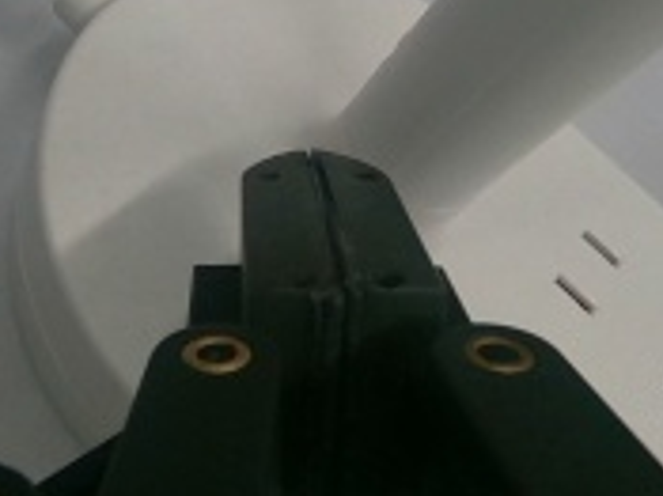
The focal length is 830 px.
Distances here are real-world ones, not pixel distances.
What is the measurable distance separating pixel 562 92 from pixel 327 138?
0.126 ft

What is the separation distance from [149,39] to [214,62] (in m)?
0.01

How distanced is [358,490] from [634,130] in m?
0.17

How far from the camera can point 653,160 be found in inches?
8.62

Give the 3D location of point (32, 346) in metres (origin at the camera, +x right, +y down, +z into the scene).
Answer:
(-0.046, 0.015, 0.125)

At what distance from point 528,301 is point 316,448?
68mm

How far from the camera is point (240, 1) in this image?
0.14m

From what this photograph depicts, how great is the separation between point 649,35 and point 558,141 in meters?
0.07

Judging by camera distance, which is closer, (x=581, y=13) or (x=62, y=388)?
(x=581, y=13)

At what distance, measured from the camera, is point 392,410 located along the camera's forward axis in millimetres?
79

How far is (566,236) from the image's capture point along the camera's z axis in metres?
0.15

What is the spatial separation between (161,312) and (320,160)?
3.0 centimetres

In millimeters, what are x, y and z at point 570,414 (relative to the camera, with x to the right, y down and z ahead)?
(18, 12, 66)

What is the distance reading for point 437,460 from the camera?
0.07m

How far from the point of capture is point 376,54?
14.8 cm

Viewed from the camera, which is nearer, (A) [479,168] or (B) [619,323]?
(A) [479,168]

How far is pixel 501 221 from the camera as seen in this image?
143 millimetres

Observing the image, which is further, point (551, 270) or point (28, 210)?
point (551, 270)

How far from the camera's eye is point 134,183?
11.5cm

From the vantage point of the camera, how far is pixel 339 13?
149 millimetres

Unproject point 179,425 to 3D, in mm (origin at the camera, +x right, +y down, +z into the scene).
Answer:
(-11, 13, 62)

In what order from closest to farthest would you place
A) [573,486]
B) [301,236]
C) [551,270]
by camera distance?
1. [573,486]
2. [301,236]
3. [551,270]

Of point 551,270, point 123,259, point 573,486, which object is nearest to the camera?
point 573,486
